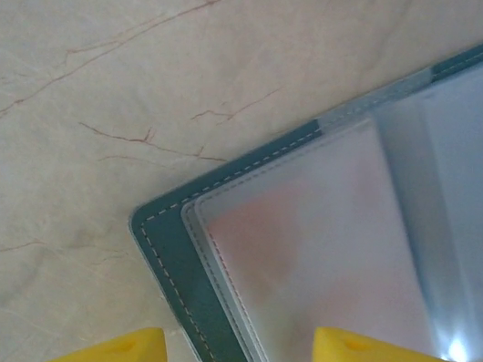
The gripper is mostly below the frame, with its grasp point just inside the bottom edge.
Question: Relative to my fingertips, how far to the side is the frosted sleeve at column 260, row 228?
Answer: Right: 0.006 m

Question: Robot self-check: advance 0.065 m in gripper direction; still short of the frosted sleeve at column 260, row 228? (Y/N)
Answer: N

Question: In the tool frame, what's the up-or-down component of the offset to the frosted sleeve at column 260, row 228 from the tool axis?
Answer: Up: 0.020 m

